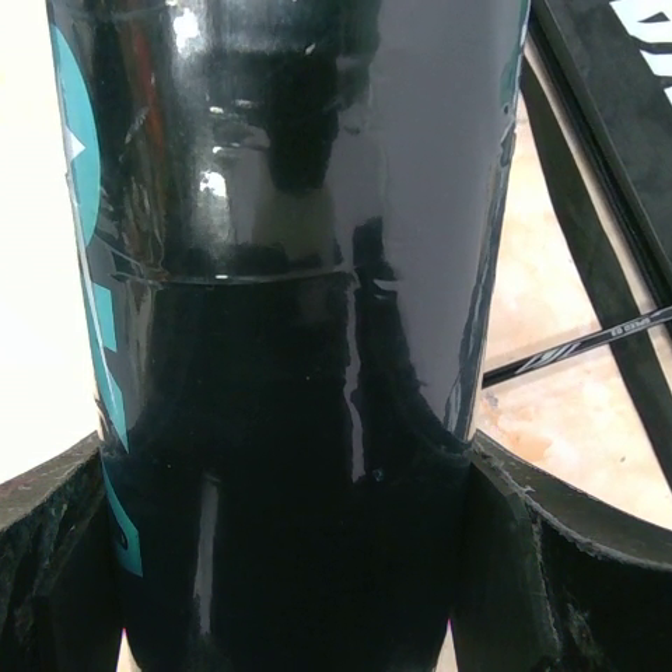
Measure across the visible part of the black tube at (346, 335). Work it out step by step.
Actual size ≈ 5.4 cm
Edge pixels: (91, 335), (485, 335)
Size in pixels = 485 − 91 = 394 px
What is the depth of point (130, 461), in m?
0.08
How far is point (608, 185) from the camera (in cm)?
31.8
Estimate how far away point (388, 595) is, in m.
0.09
